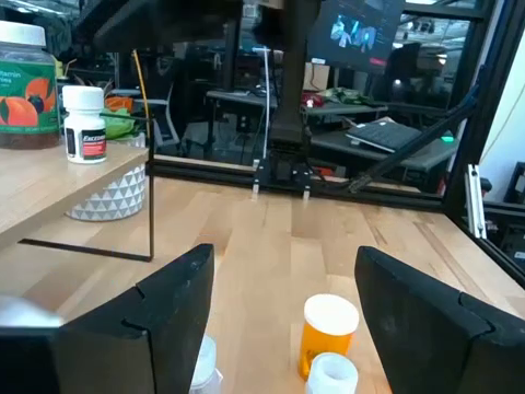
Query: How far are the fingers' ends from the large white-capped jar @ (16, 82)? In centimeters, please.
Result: About 34.2 centimeters.
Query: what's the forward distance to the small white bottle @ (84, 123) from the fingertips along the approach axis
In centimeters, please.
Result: About 22.4 centimeters.
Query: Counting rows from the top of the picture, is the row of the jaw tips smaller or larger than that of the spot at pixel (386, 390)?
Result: Smaller.
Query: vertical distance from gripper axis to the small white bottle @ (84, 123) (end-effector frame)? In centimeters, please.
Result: 1.3 centimeters up.
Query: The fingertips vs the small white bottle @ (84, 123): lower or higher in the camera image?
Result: Lower.
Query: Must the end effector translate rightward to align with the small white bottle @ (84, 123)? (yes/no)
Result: No.
